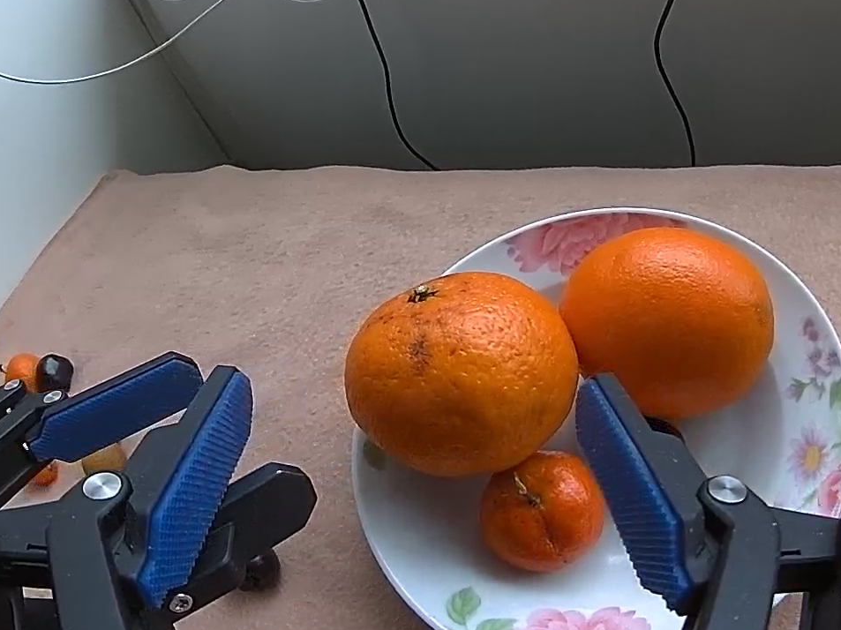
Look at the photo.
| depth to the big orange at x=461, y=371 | 13.8 centimeters. |
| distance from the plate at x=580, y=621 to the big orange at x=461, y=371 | 8.9 centimeters. |
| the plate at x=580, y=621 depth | 12.7 centimeters. |
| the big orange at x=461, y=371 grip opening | 6.8 centimeters. |
